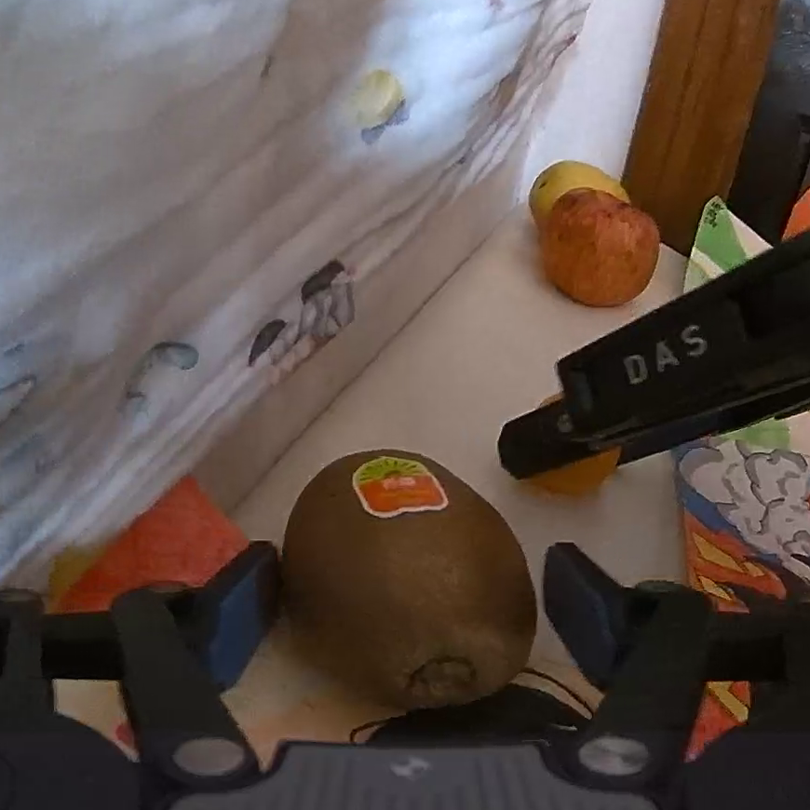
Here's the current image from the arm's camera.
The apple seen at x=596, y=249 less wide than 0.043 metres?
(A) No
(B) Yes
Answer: A
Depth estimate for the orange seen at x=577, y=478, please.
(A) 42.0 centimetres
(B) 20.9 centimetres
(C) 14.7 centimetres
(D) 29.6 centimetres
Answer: B
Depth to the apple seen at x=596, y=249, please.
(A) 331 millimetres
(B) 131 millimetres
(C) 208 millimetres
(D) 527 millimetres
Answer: A
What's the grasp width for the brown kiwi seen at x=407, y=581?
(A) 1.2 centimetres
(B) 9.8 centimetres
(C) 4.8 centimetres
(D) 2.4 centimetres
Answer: C
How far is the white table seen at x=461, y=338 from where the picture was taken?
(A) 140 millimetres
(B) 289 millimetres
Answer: B
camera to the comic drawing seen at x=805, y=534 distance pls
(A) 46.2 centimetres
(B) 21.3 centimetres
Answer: B
